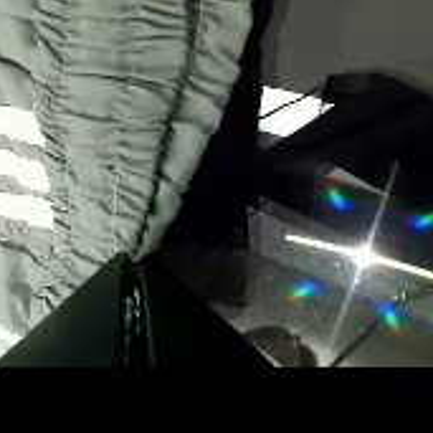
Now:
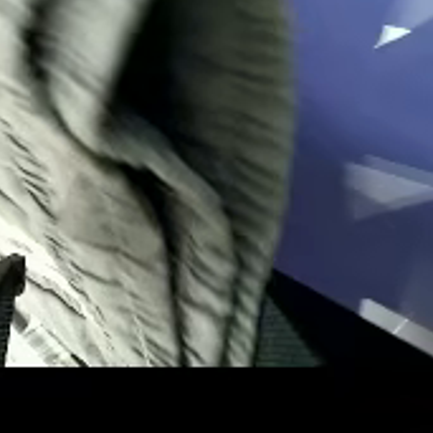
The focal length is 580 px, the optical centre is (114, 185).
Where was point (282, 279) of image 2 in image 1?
on the gripper
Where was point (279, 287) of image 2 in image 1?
on the gripper
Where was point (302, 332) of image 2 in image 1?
on the gripper
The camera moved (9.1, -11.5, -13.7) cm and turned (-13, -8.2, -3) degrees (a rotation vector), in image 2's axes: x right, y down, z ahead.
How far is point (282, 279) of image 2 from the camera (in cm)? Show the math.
In image 1: it moves with the camera, so can't triangulate
Depth ≈ 13.1 cm
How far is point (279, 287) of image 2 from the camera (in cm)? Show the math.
In image 1: it moves with the camera, so can't triangulate
Depth ≈ 12.9 cm
